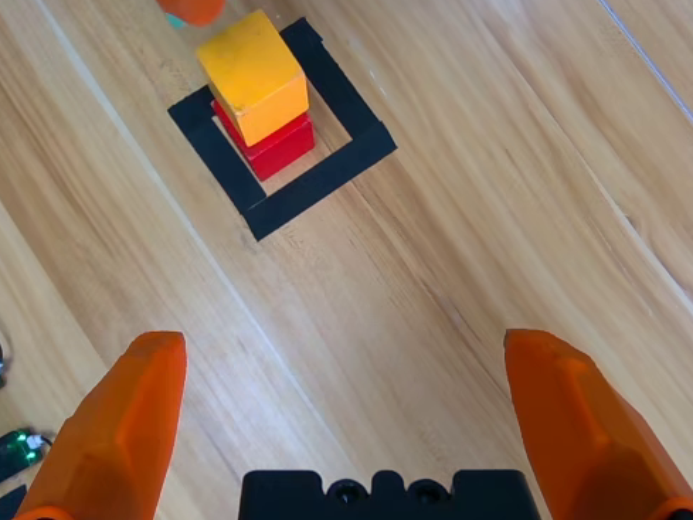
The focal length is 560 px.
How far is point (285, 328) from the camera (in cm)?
33.4
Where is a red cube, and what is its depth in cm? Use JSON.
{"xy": [288, 143], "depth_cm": 31.0}
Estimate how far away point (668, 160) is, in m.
0.329
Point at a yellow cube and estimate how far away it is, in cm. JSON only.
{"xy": [257, 77], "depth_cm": 26.1}
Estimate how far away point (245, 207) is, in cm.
33.9
